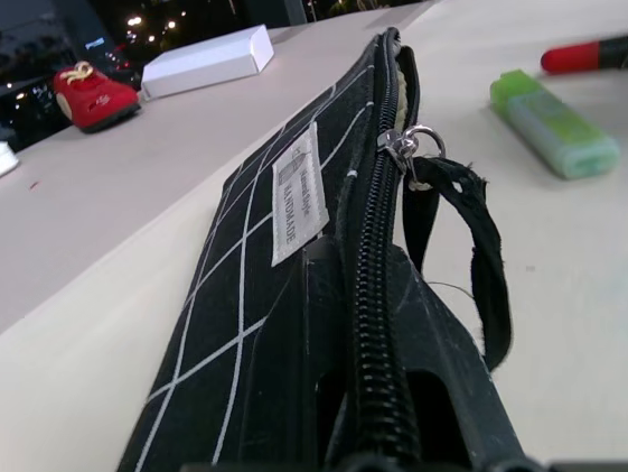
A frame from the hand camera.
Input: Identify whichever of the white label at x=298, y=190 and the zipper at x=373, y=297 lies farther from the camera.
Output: That would be the white label.
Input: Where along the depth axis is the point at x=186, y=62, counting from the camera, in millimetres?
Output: About 571 mm.
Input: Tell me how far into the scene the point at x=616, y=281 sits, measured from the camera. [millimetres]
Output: The camera is 143 mm from the point at x=616, y=281.
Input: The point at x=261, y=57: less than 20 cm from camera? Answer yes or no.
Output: no
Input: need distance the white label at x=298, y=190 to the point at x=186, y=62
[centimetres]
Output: Just about 50.4 cm.
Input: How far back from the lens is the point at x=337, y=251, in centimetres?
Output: Estimated at 8.4 cm.
